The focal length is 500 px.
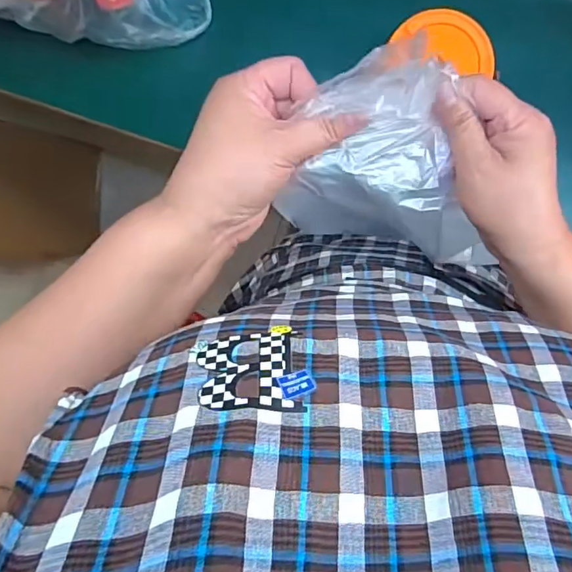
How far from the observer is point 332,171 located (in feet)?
1.004

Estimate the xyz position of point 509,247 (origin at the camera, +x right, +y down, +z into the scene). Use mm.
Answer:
(142, -24, 293)

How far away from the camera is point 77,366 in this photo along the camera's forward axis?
30.4cm

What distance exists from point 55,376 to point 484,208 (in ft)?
0.871

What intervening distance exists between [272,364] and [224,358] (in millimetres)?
21

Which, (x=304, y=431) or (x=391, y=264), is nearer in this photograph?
(x=304, y=431)

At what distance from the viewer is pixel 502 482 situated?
0.166m

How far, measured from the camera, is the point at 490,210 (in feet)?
0.938

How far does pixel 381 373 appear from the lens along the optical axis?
207mm

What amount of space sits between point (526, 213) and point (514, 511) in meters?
0.182

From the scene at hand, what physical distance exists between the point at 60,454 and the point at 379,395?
118 millimetres

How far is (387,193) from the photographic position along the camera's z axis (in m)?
0.307

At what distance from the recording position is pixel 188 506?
0.163 m

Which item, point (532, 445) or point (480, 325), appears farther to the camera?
point (480, 325)

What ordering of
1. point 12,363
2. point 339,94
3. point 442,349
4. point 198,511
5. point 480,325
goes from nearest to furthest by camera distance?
1. point 198,511
2. point 442,349
3. point 480,325
4. point 339,94
5. point 12,363

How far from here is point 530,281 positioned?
0.299 meters

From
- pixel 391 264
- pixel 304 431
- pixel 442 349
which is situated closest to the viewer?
pixel 304 431

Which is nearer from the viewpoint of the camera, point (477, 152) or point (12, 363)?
point (477, 152)

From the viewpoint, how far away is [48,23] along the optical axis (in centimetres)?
54.1

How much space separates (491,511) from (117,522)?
0.388ft

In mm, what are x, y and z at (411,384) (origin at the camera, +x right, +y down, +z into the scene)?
(54, 41, 203)

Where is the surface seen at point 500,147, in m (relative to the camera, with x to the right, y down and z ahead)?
(0.131, -0.085, 0.281)

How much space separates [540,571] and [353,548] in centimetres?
5.8
